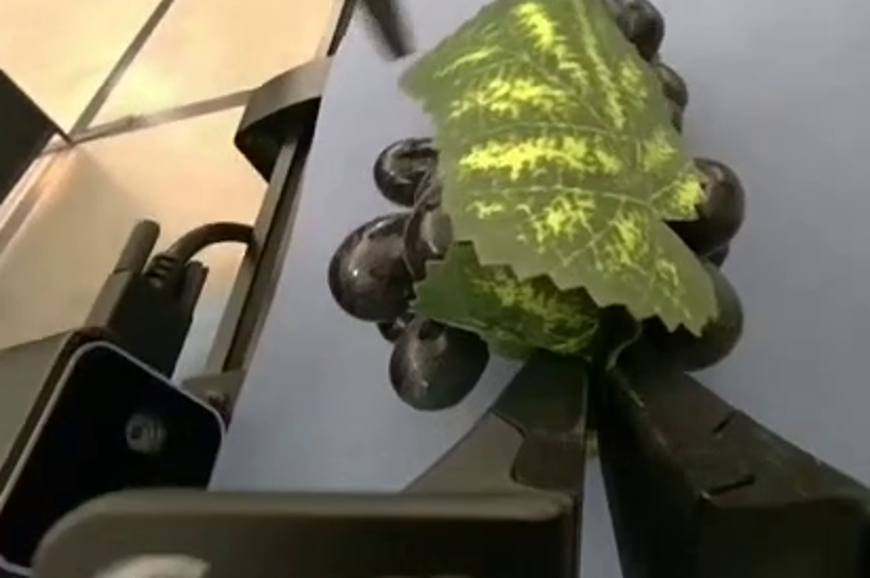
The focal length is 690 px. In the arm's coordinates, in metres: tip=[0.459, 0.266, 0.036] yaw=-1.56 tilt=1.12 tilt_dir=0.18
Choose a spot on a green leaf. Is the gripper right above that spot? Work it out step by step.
Green leaf: at (566, 146)
Going straight down, the gripper lands at: (583, 348)
Offset right in the picture ≈ 0.008 m (as if seen from straight overhead; perspective puts the point's pixel left of the landing spot)
Offset up in the picture ≈ 0.004 m
Picture right, in the arm's axes = (cos(yaw), sin(yaw)) = (cos(-1.56), sin(-1.56)) = (0.011, -1.000)
Picture up, in the arm's axes = (-sin(yaw), cos(yaw)) = (1.000, 0.011)
Move = offset right · picture right + offset up · picture up = 0.008 · (0.011, -1.000) + 0.004 · (1.000, 0.011) = (0.004, -0.008) m
New position = tip + move = (0.459, 0.266) + (0.004, -0.008) = (0.463, 0.258) m
Length of the move = √(0.004² + (-0.008)²) = 0.009 m
Lined up (within 0.02 m)? 0.009 < 0.02, so yes
